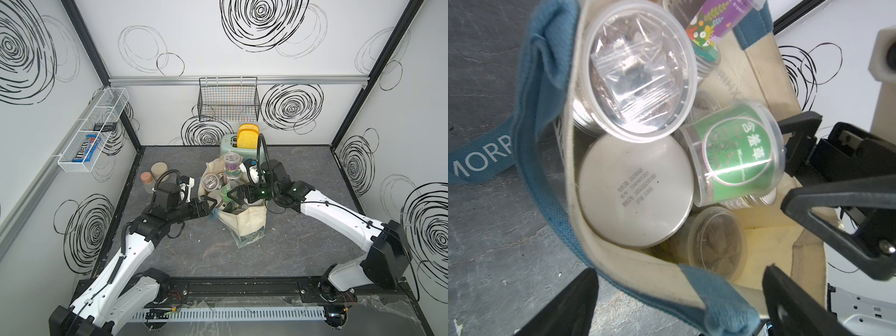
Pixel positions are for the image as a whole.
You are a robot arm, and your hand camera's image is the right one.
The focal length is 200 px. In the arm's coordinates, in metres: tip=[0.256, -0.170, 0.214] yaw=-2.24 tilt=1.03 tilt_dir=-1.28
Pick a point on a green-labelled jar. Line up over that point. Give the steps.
Green-labelled jar: pixel (734, 155)
Where the gripper would land: (562, 247)
Error right in the picture ≈ 0.058 m
Error up in the picture ≈ 0.070 m
Picture right, in the arm's axes = (cos(yaw), sin(yaw)) = (cos(-2.24), sin(-2.24)) = (-0.620, -0.784)
Picture up, in the arm's axes = (-sin(yaw), cos(yaw)) = (0.784, -0.620)
Move = error right · picture right + error up · picture up = 0.058 · (-0.620, -0.784) + 0.070 · (0.784, -0.620) = (0.019, -0.089) m
Target = tip + move = (0.256, -0.170) + (0.019, -0.089) = (0.275, -0.259) m
Distance to move = √(0.019² + (-0.089)²) = 0.091 m
Lined up before the move (within 0.02 m)? 0.091 ≥ 0.02, so no
